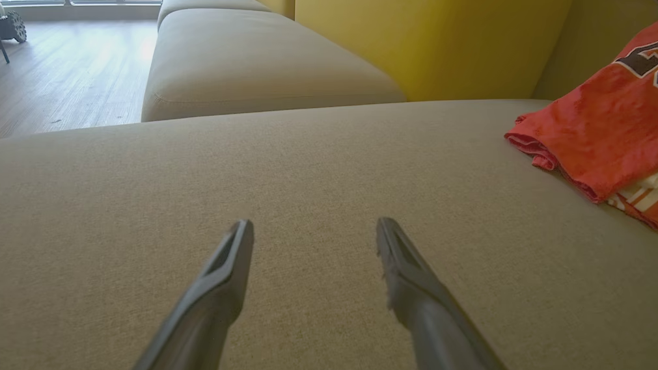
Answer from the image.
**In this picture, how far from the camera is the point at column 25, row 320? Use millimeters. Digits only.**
167

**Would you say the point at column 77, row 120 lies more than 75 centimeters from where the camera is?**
Yes.

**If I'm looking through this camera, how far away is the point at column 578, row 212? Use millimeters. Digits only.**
304

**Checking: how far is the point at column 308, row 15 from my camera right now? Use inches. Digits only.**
53.0

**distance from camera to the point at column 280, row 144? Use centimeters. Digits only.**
34.6

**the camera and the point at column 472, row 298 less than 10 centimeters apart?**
No.

